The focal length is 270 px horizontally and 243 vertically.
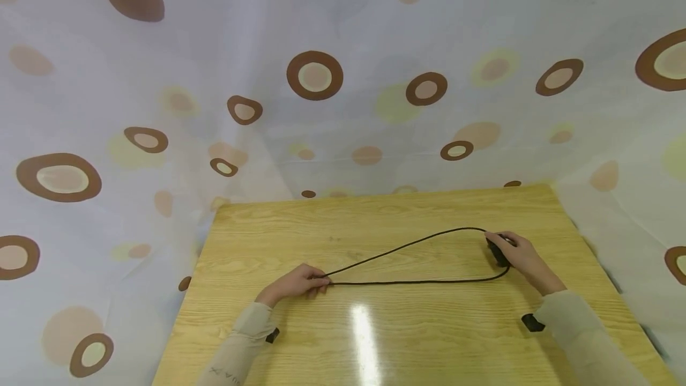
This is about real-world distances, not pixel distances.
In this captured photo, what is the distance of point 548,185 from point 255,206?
0.852 m

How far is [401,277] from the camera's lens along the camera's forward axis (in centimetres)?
63.6

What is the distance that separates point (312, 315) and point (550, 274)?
484 millimetres

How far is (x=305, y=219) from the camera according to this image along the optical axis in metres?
0.791

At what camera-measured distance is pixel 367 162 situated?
26.68 inches

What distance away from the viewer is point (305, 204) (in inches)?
32.68

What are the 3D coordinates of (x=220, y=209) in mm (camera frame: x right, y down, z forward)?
(-378, 55, 860)

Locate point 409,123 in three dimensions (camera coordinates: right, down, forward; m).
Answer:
(0.153, -0.167, 0.561)

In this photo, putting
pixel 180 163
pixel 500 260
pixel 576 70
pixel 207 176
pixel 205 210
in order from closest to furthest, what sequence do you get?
pixel 576 70 → pixel 500 260 → pixel 180 163 → pixel 207 176 → pixel 205 210

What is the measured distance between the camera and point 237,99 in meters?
0.507

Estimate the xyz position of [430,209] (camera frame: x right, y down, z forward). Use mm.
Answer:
(263, 49, 746)

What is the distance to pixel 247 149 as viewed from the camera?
0.648 m

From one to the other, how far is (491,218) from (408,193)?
0.743 feet

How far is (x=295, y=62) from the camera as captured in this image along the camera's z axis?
1.516ft

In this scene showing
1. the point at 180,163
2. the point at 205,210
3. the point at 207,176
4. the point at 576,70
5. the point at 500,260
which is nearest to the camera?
the point at 576,70

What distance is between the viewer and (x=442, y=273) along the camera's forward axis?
0.636 m

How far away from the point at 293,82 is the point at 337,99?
88mm

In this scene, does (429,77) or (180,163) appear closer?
(429,77)

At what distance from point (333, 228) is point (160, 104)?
506 mm

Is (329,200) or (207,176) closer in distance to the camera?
(207,176)

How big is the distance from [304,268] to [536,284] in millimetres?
449

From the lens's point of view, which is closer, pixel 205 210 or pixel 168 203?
pixel 168 203

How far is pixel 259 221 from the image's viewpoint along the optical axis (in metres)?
0.809
